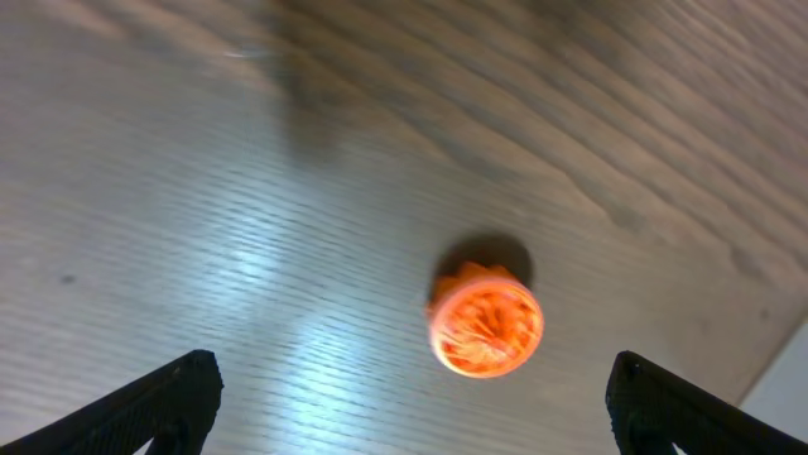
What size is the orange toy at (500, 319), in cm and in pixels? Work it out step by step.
Physical span ~ 5.2 cm
Edge pixels: (431, 319), (543, 319)
Span in the image = 543 - 431 = 112 px
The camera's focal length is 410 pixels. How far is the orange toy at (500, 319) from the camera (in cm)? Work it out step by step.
Distance = focal length * physical span / span in the image = 410 * 5.2 / 112 = 19.0 cm
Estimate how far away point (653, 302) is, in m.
0.231
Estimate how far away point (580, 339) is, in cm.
23.1
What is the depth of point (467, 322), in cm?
18.6
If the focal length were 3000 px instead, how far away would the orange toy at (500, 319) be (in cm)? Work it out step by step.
Distance = focal length * physical span / span in the image = 3000 * 5.2 / 112 = 139.3 cm
